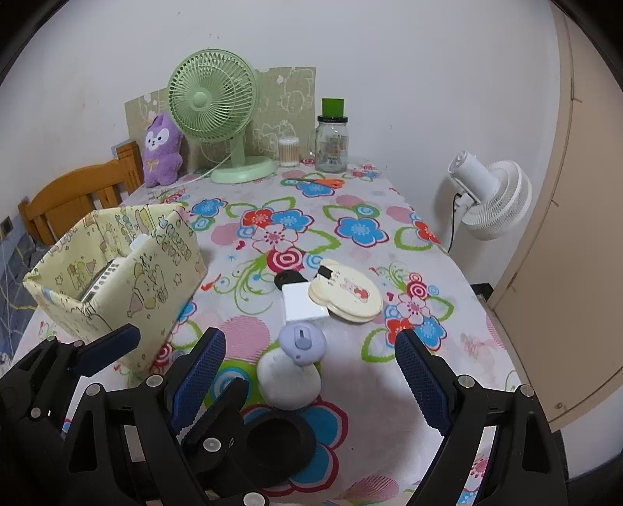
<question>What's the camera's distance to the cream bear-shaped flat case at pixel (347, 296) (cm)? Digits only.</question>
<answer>22.3</answer>
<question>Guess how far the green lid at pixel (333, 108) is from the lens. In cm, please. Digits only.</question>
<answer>45.7</answer>
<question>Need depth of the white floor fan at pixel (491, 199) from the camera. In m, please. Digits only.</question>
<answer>0.534</answer>
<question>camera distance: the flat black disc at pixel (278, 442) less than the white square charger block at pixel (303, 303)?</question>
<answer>yes</answer>
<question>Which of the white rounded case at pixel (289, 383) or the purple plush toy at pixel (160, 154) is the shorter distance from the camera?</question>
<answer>white rounded case</answer>
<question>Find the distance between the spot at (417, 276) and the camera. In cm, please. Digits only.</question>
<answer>27.7</answer>
